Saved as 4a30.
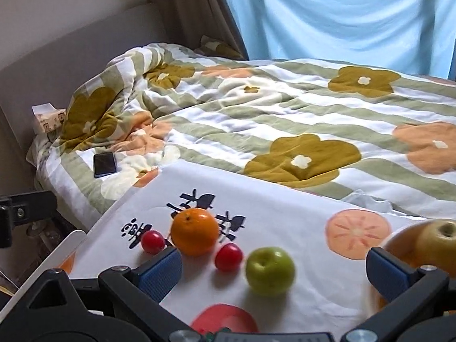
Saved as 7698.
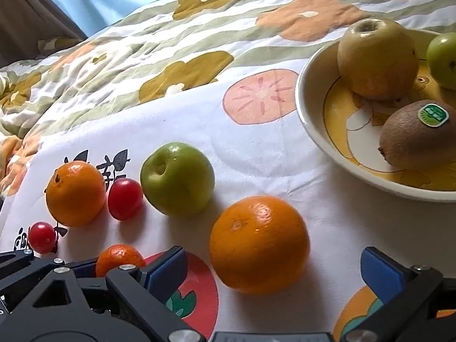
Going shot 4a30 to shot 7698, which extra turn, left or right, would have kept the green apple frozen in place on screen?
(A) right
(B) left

B

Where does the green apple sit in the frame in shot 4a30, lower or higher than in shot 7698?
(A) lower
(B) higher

A

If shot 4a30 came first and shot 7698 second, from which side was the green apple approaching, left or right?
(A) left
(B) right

B

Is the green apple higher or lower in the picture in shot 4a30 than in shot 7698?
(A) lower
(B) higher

A

